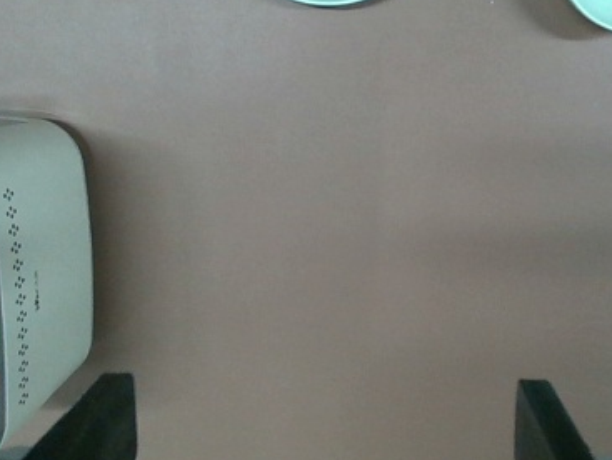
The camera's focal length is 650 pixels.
<question>Need the farther of point [55, 165] and point [449, 439] from the camera.</question>
<answer>point [449, 439]</answer>
<question>Calculate the distance from point [55, 165] to point [80, 109]. (in cm)</question>
<answer>around 8.1 cm</answer>
<question>How far from the camera would you say point [486, 69] is? (in cm)</question>
<answer>around 57.1 cm</answer>
<question>what depth is point [124, 309] at
(in cm)</question>
<answer>around 66.0 cm</answer>
